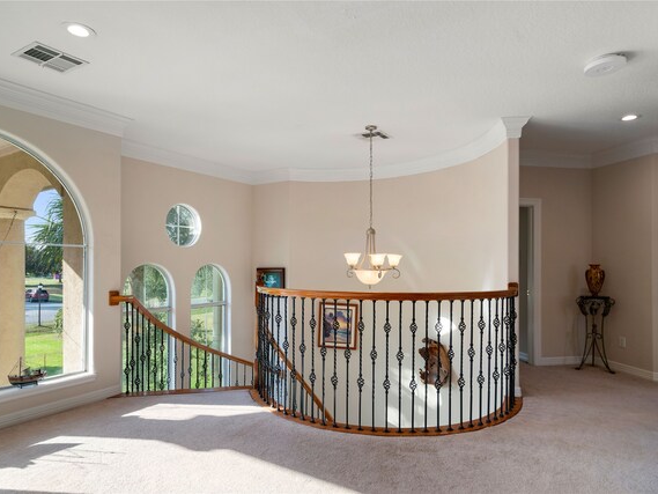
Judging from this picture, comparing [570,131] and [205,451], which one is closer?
[205,451]

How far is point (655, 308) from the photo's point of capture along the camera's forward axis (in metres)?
4.92

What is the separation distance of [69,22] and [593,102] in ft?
13.0

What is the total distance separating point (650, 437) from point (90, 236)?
15.8ft

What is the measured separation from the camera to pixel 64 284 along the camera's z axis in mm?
4024

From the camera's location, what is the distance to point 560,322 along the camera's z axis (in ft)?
18.6

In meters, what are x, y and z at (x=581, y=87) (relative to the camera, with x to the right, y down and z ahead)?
(1.97, -1.25, 3.46)

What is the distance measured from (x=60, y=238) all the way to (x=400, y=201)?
4.21m

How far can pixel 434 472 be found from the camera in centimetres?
261

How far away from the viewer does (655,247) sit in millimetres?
4929

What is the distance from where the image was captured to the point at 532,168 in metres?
5.69

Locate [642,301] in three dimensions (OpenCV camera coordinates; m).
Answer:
(3.56, 0.62, 5.05)

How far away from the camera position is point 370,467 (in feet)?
8.76

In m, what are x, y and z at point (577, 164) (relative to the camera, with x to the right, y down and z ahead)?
(3.19, -1.05, 5.69)

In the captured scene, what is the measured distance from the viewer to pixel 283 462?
2.74 meters

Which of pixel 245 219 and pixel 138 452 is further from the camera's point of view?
pixel 245 219

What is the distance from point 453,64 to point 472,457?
262cm

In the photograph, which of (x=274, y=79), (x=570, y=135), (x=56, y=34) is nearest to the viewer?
(x=56, y=34)

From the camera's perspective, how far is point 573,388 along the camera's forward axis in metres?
4.45

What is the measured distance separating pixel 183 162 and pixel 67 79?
101 inches

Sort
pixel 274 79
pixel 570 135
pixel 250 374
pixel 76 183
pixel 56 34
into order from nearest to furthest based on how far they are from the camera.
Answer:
pixel 56 34
pixel 274 79
pixel 76 183
pixel 570 135
pixel 250 374

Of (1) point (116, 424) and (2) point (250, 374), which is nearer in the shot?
(1) point (116, 424)

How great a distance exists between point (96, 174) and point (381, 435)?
3.44 meters
